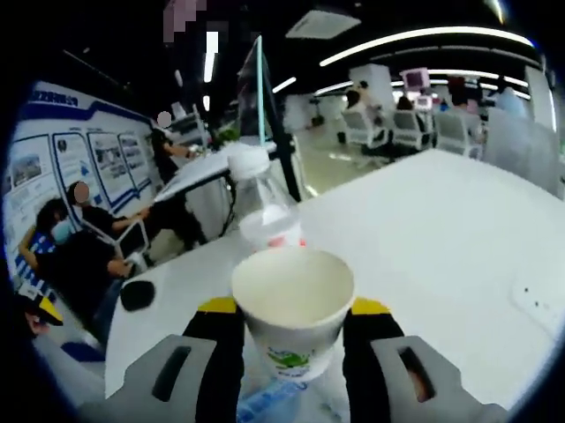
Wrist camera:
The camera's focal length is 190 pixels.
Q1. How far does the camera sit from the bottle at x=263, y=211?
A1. 14.5 cm

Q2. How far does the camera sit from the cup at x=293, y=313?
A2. 7.1 cm

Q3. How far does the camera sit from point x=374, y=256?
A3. 24.4 cm

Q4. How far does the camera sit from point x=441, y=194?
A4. 32.4 cm

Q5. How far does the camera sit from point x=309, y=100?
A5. 456.2 cm

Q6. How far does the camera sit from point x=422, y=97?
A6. 199.7 cm

